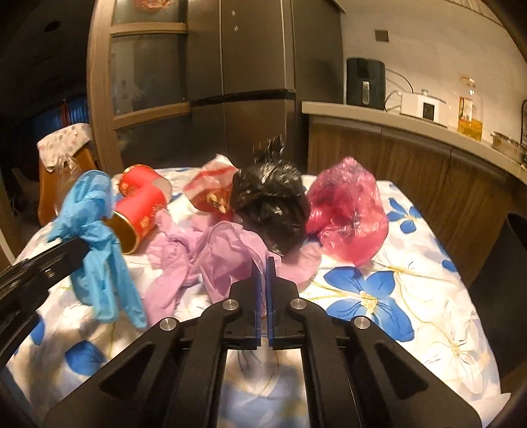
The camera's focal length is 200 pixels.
- the black plastic bag width (real): 56 millimeters
- Euclidean distance the cloth at pixel (262, 388) to the blue glove at pixel (103, 277): 123 millimeters
- the blue glove z distance from camera: 96 millimeters
- closer to camera (the cloth at pixel (262, 388) vs the black plastic bag): the cloth
